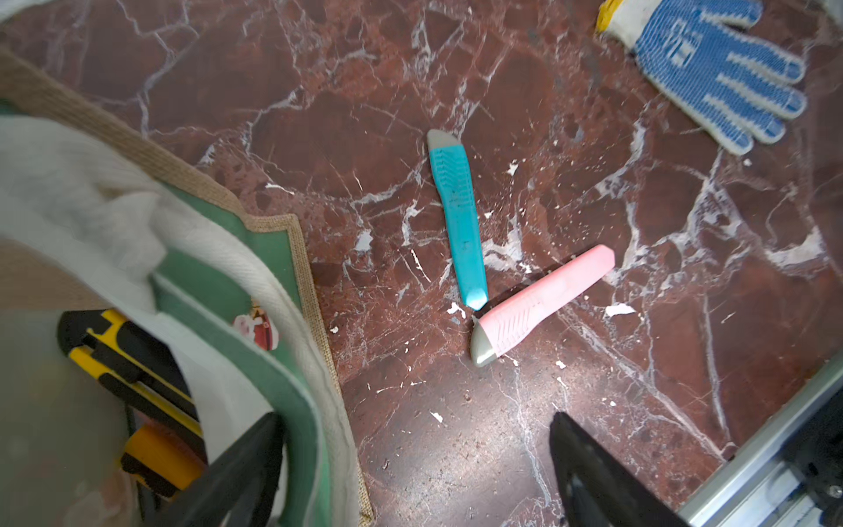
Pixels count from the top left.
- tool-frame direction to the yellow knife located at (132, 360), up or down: down
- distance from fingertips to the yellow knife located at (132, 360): 228 mm
